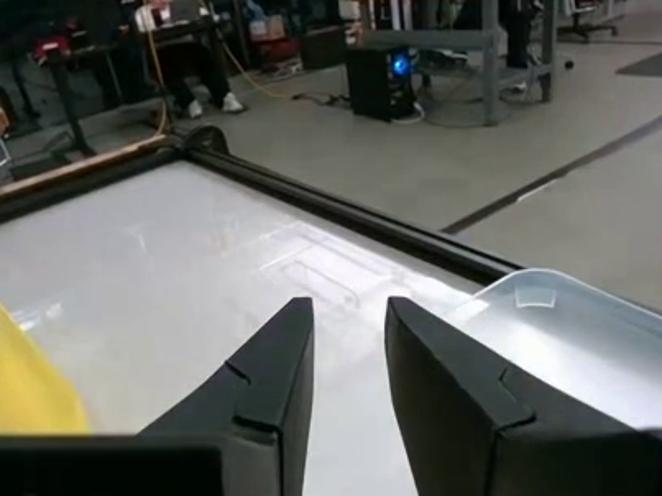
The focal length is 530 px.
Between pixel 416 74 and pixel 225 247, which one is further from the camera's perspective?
pixel 416 74

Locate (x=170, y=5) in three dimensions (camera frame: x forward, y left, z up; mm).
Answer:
(3705, 1140, 1716)

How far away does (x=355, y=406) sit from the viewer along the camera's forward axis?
0.299m

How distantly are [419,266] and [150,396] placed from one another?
0.215 metres

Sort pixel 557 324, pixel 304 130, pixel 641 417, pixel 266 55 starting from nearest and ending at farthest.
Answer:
pixel 641 417 → pixel 557 324 → pixel 304 130 → pixel 266 55

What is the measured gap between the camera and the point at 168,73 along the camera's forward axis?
4.266 metres

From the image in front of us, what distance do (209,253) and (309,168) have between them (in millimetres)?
2687

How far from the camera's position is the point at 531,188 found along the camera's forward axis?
2.461 m

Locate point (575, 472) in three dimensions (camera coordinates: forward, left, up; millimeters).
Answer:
(50, -22, -20)

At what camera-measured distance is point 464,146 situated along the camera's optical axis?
3050 mm

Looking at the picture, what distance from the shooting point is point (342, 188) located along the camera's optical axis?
2.811m

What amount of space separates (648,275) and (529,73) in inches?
81.27

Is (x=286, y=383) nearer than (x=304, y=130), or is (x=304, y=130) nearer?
(x=286, y=383)

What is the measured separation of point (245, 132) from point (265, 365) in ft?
13.291

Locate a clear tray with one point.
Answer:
(641, 352)

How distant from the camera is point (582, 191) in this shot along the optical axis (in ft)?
7.775

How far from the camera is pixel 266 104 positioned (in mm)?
4642

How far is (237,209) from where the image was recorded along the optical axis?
1.904 feet
